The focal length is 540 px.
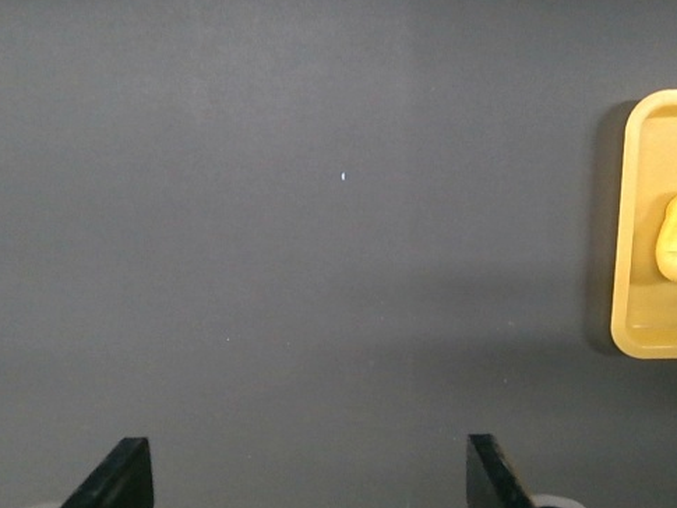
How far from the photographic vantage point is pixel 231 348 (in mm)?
596

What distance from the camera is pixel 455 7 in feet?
1.698

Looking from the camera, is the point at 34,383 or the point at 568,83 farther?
the point at 34,383

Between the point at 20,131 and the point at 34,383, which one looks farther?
the point at 34,383

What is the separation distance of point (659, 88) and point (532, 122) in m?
0.123

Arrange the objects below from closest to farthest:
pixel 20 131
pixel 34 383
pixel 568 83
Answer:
pixel 568 83
pixel 20 131
pixel 34 383

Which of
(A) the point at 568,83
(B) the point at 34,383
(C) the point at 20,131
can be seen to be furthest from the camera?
(B) the point at 34,383

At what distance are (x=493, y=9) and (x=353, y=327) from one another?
0.345 metres

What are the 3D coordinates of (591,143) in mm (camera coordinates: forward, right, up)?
(532, 250, 110)

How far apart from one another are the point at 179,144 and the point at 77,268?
179 millimetres

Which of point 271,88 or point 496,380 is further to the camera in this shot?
point 496,380

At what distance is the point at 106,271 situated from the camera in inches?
23.17

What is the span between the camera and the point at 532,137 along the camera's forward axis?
0.535 meters

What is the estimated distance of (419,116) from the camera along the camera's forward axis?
53.8 cm

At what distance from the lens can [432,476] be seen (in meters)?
0.609

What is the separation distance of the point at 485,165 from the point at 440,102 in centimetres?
7.7

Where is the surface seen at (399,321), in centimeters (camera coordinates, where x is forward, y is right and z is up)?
(57.8, 6.6, -7.3)

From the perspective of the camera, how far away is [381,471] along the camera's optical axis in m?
0.612

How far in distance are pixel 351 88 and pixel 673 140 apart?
0.320 meters

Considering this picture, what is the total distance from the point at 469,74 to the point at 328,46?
0.140 meters

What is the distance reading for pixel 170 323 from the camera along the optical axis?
0.595 metres

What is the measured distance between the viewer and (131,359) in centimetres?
60.6

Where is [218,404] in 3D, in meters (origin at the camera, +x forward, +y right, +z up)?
(0.609, -0.136, -0.170)
